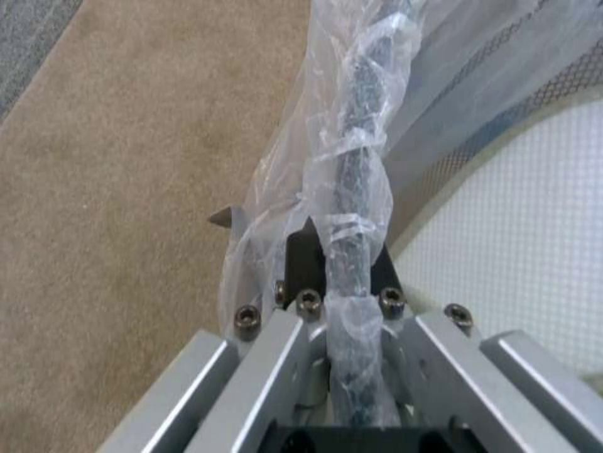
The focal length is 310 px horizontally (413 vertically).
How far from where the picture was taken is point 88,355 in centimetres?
34.9

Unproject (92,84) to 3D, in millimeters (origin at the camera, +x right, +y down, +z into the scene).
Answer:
(-328, -170, 472)

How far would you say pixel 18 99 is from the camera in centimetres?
44.8

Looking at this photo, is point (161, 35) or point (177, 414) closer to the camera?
point (177, 414)

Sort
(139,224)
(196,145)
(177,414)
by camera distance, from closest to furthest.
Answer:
(177,414) < (139,224) < (196,145)

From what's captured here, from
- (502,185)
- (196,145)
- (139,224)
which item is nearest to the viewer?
(502,185)

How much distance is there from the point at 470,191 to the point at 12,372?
46.8 centimetres

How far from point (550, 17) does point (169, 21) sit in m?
0.573

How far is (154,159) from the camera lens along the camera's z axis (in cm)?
44.7

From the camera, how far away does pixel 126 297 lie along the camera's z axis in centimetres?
37.7

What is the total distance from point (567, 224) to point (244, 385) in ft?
0.596

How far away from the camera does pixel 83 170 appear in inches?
16.68

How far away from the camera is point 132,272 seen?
388 millimetres

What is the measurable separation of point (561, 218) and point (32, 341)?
19.44 inches

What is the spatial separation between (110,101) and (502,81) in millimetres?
513

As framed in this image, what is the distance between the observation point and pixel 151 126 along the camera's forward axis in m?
0.465

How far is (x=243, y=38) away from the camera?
1.829 ft

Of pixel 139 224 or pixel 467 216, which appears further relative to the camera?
pixel 139 224

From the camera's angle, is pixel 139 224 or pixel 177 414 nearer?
pixel 177 414

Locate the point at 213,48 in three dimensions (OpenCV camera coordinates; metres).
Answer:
(-0.156, -0.241, 0.539)

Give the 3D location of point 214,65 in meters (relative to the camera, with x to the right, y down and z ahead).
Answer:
(-0.151, -0.212, 0.526)

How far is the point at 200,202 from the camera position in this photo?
43.5 cm

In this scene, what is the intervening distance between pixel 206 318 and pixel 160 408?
1.102 feet
